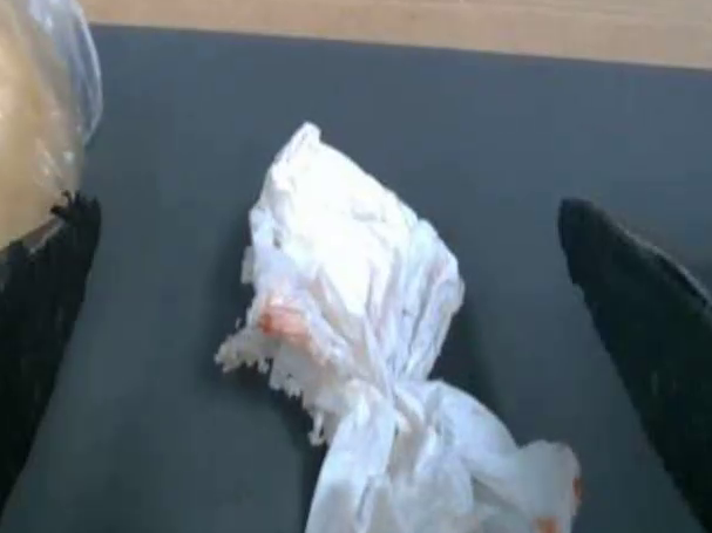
- camera range to pixel <567, 385>: 16 cm
- 3D distance between pixel <12, 353> and pixel <609, 148>: 17 cm
- range pixel <303, 390> to pixel <567, 385>: 7 cm
- distance from camera to pixel <618, 40>: 24 cm
- pixel <609, 148> compared to pixel <303, 390>, nearer: pixel <303, 390>
- farther of pixel <12, 353> and pixel <601, 136>: pixel <601, 136>
